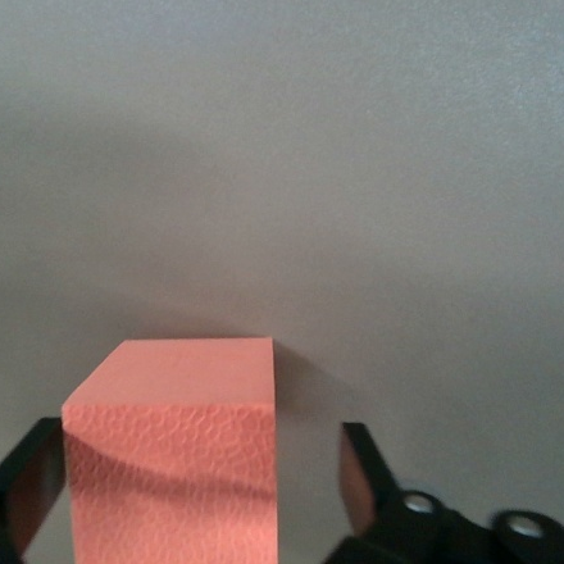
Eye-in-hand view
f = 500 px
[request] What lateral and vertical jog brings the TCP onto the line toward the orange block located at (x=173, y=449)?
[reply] 0.5cm left; 1.7cm up
